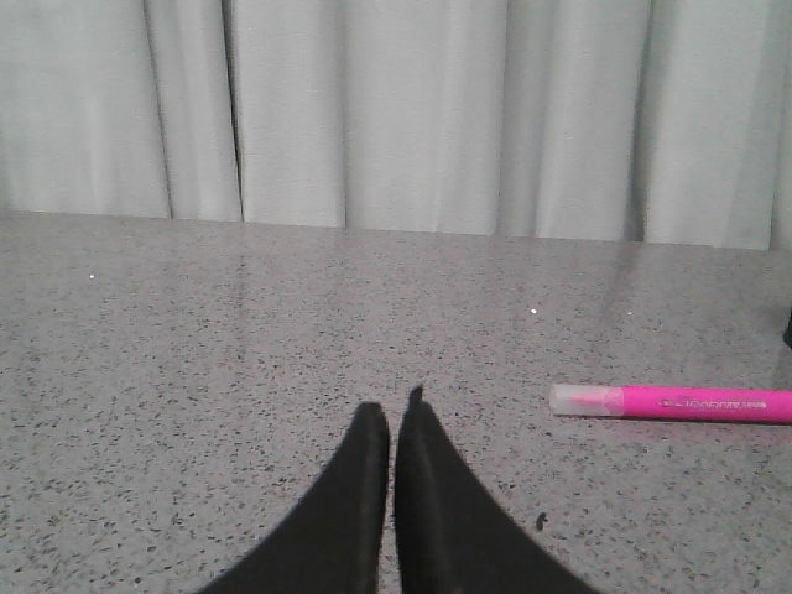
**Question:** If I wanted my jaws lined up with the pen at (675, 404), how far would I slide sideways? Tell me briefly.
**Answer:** Should be 14.4 cm right.

